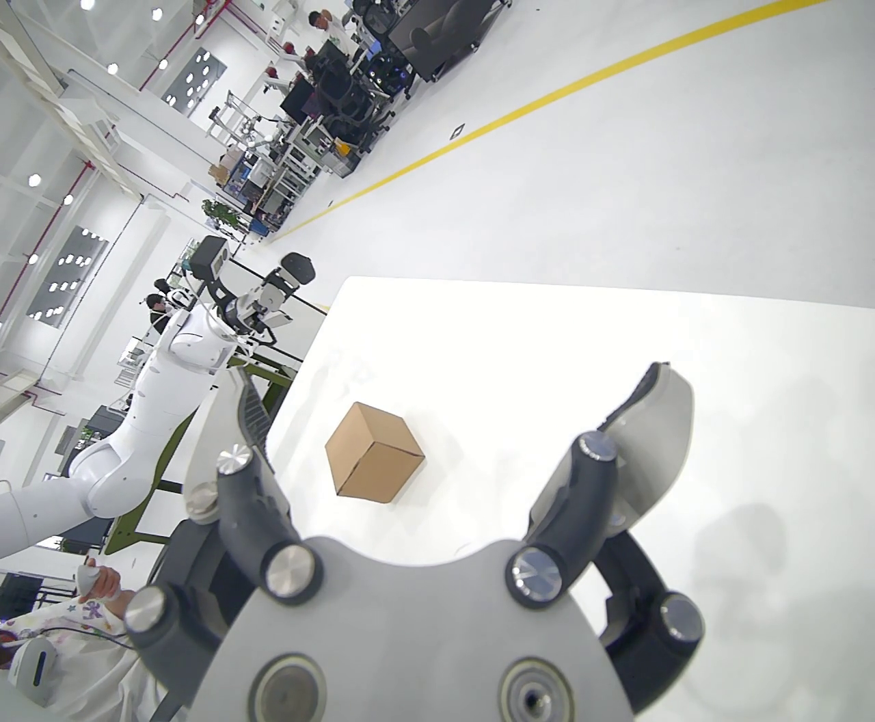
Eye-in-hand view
**Question:** To pick up the plain brown cardboard carton seen at (372, 452), how wide is it across (centimeters)? Answer in a sentence.
**Answer:** The span of the plain brown cardboard carton seen at (372, 452) from edge to edge is 11.1 cm.

